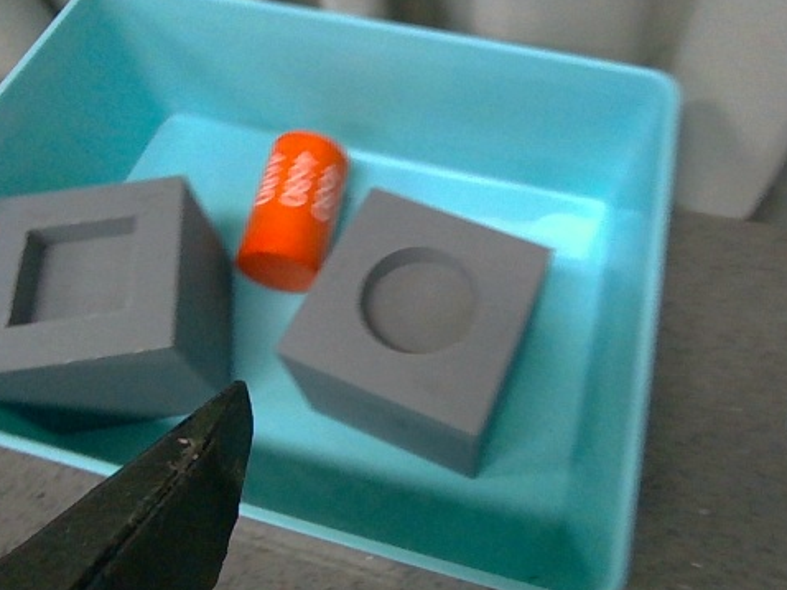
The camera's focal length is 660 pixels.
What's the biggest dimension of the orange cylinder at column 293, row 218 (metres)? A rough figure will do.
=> Looks like 0.09m.
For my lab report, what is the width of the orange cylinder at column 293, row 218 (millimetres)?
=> About 45mm across.
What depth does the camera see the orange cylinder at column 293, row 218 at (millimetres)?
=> About 339mm from the camera.
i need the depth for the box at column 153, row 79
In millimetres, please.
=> 404mm, roughly.
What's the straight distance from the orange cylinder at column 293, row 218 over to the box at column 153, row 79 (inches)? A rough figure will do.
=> Roughly 6in in a straight line.
